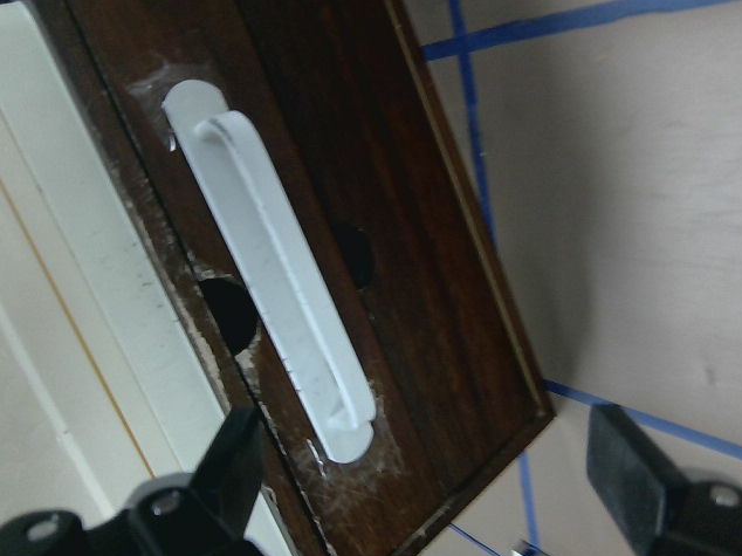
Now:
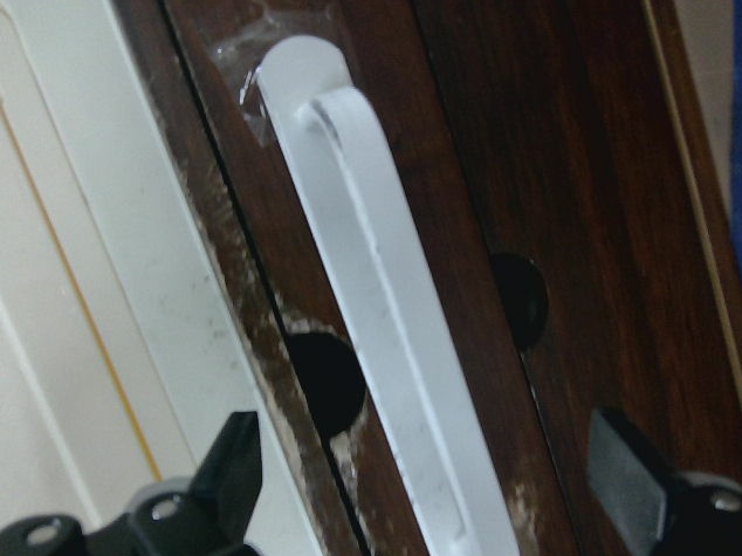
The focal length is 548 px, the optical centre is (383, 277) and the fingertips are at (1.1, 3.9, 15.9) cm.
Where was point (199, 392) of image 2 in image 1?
[135, 326]
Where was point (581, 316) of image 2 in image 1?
[396, 265]
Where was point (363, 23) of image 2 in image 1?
[232, 73]
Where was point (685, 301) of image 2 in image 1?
[460, 254]
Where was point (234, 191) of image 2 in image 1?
[153, 181]
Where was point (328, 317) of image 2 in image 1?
[226, 267]
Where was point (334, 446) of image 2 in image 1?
[239, 358]
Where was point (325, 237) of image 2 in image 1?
[221, 210]
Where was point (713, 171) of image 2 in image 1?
[465, 171]
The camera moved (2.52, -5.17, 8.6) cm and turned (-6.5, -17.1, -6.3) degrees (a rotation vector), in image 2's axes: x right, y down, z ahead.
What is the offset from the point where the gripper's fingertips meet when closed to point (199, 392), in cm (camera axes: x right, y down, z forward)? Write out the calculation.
Same point in image 1: (135, 326)
Lens distortion: small
Corrected for the turn = (135, 326) rotated by (6.5, 17.1, 6.3) degrees = (313, 245)
Parallax in y = 245 - 392 = -147 px
Pixels from centre = 245 - 277 = -32 px
Depth = (focal length · move down - pixels from centre · move ahead) / parallax = (548 · (-5.17) - (-32) · 8.6) / (-147) = (-2833.16 - (-275.2)) / (-147) = -2557.96 / (-147) = 17.4 cm
Right of the camera = (x - centre x) · depth / focal length = (199 - 383) · 17.4 / 548 = -5.8 cm
Down from the camera = (y - centre y) · depth / focal length = (392 - 277) · 17.4 / 548 = 3.7 cm
Offset = (right, down, depth) - fingertips = (-5.8, 3.7, 17.4) - (1.1, 3.9, 15.9) = (-6.9, -0.2, 1.5) cm
Is that point where the fingertips would close? no
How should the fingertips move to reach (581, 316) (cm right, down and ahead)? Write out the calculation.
Same point in image 1: (396, 265)
Lens distortion: small
Corrected for the turn = (396, 265) rotated by (6.5, 17.1, 6.3) degrees = (572, 211)
Parallax in y = 211 - 316 = -105 px
Pixels from centre = 211 - 277 = -66 px
Depth = (focal length · move down - pixels from centre · move ahead) / parallax = (548 · (-5.17) - (-66) · 8.6) / (-105) = (-2833.16 - (-567.6)) / (-105) = -2265.56 / (-105) = 21.6 cm
Right of the camera = (x - centre x) · depth / focal length = (581 - 383) · 21.6 / 548 = 7.8 cm
Down from the camera = (y - centre y) · depth / focal length = (316 - 277) · 21.6 / 548 = 1.5 cm
Offset = (right, down, depth) - fingertips = (7.8, 1.5, 21.6) - (1.1, 3.9, 15.9) = (6.7, -2.4, 5.7) cm
Is that point where the fingertips would close? no
